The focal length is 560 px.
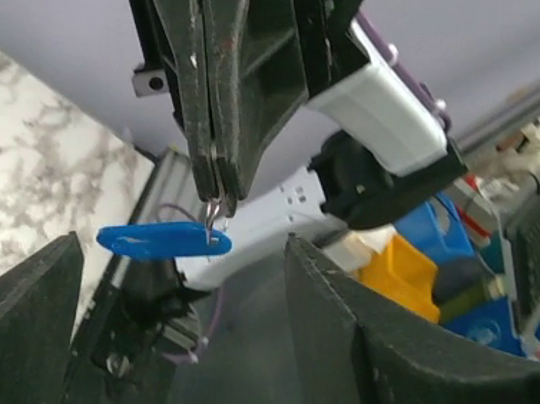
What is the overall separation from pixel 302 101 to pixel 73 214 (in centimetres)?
62.6

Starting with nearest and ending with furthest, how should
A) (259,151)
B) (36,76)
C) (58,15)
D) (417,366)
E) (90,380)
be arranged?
(417,366)
(259,151)
(90,380)
(58,15)
(36,76)

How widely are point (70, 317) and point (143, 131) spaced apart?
82.8 cm

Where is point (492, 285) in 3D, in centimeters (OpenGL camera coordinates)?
(99.0, -37.4, -265.6)

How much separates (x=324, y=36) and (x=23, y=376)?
0.162 m

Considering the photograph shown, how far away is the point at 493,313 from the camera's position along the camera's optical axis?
2.470m

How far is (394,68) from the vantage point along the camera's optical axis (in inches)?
17.04

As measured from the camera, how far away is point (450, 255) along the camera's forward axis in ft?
4.235

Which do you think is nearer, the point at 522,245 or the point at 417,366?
the point at 417,366

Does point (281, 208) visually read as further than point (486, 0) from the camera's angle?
No

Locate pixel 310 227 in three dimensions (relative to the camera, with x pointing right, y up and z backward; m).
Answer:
(0.040, -0.025, -0.586)

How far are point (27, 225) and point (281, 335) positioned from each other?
438 millimetres

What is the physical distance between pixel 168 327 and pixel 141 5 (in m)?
0.608

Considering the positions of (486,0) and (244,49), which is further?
(486,0)

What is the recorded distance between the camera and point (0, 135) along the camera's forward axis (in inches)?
29.06

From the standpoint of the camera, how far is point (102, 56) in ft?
2.739

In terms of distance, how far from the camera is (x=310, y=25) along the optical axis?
0.682 ft

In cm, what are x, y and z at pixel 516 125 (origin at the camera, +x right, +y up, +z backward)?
(33.0, 10.4, -79.1)

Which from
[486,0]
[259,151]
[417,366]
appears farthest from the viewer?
[486,0]

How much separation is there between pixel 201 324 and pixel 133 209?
19.9cm

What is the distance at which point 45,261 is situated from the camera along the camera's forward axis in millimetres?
120

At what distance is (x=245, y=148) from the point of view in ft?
0.513

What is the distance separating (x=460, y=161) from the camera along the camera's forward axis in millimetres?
509
